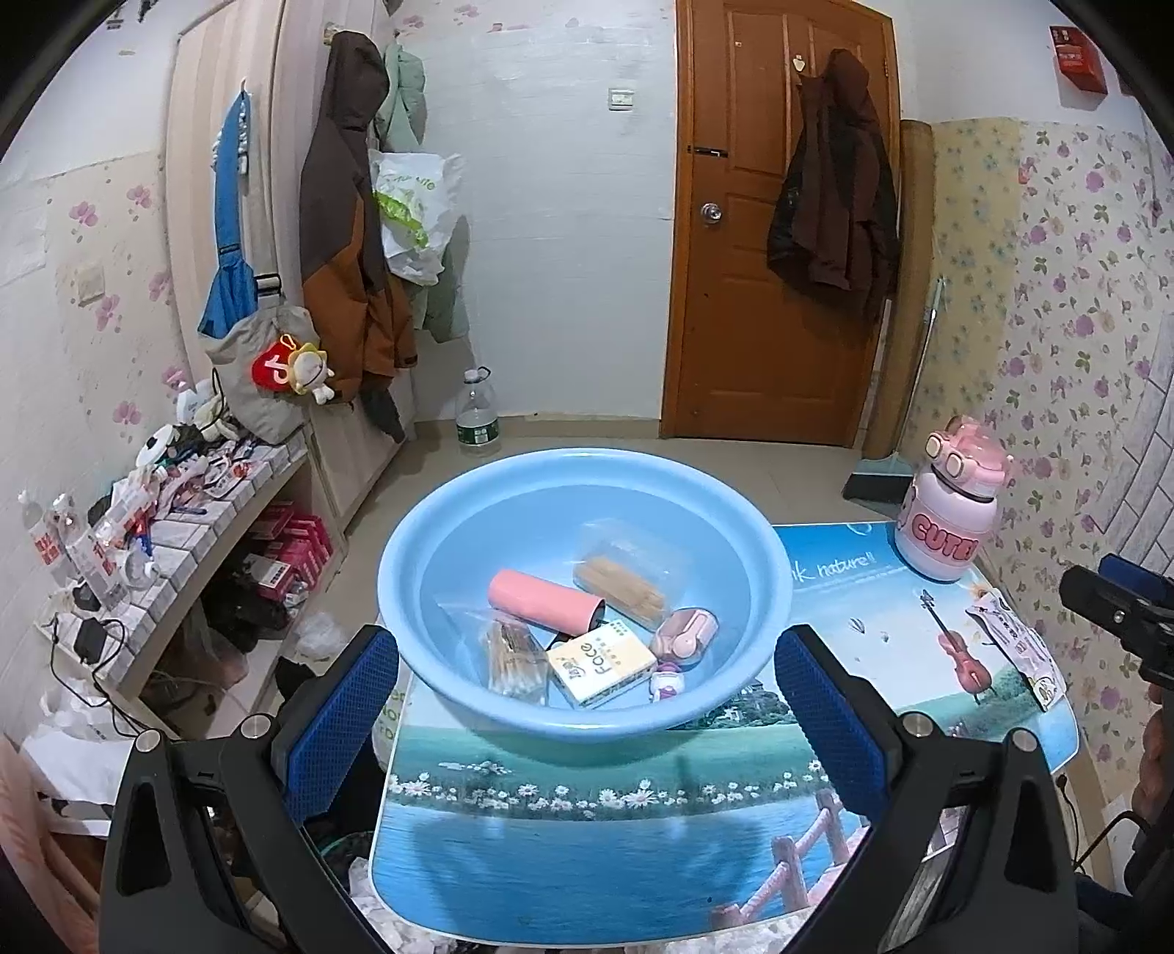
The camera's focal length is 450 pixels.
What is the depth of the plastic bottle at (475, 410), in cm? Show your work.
Actual span ≈ 31.6 cm
Endpoints: (471, 369), (481, 455)
Apparent span = √((481 − 471)² + (455 − 369)²) = 87 px
Distance = focal length × actual span / apparent span = 450 × 31.6 / 87 = 163.4 cm
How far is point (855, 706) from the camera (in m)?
0.069
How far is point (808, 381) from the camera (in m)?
1.613
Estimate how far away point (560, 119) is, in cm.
109.7
